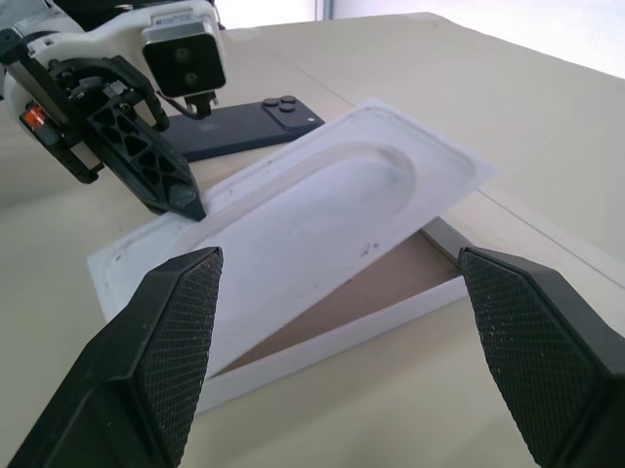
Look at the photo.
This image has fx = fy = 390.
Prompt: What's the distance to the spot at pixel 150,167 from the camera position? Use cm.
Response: Around 18.1 centimeters.

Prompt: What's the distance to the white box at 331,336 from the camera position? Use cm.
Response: Around 19.2 centimeters.

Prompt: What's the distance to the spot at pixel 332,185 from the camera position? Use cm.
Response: Around 19.5 centimeters.

